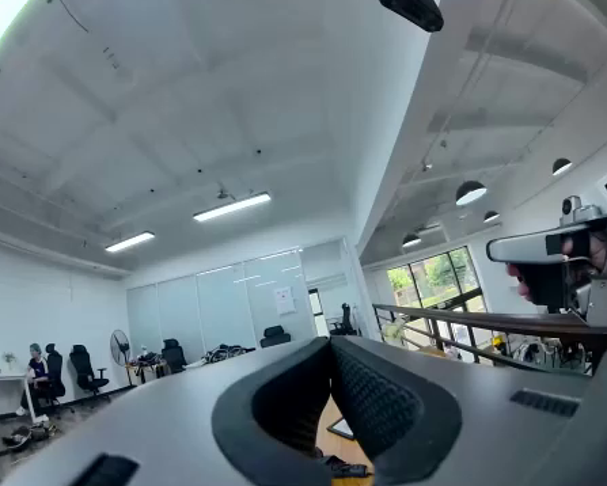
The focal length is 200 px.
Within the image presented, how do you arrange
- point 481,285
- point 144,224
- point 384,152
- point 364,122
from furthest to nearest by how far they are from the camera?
1. point 481,285
2. point 144,224
3. point 364,122
4. point 384,152

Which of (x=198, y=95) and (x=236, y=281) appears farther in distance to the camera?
(x=236, y=281)

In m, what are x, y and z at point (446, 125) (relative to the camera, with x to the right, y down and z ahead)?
(2.624, -2.223, 2.985)

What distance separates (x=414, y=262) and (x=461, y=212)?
2.380 m

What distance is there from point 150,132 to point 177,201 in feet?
4.824

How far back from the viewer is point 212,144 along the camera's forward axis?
110.61 inches

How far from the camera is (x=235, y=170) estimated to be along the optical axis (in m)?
3.344

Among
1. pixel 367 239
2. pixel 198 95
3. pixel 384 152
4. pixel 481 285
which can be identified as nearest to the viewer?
pixel 384 152

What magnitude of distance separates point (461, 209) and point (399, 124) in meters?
6.562

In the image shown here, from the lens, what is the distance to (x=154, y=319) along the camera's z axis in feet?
13.003

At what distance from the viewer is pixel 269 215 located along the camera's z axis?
4.244 metres

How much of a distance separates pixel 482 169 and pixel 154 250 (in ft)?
29.183

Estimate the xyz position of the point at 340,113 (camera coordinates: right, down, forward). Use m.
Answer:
(0.460, -1.728, 2.420)

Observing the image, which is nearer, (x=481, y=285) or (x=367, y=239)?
(x=367, y=239)

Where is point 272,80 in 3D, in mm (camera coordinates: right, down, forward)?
(-410, -1936, 2075)

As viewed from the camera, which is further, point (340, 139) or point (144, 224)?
point (144, 224)

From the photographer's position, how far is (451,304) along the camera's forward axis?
6102 millimetres

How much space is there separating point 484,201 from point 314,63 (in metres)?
7.517

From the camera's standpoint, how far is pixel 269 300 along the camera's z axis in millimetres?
3770

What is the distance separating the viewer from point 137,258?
4441 mm

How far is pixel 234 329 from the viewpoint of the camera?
146.00 inches

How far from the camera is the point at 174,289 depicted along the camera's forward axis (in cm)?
409.9

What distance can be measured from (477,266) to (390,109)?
8.161 m
